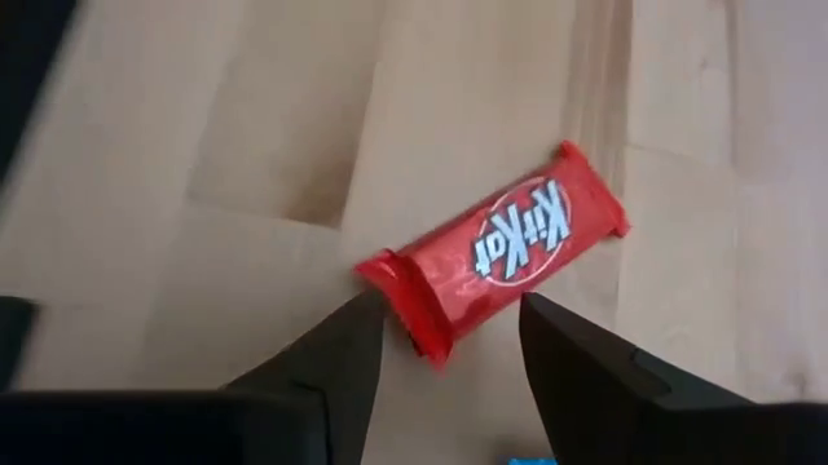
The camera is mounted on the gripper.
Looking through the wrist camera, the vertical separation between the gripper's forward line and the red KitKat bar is 0.1 inches up.
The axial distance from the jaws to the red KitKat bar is 0.6 inches.
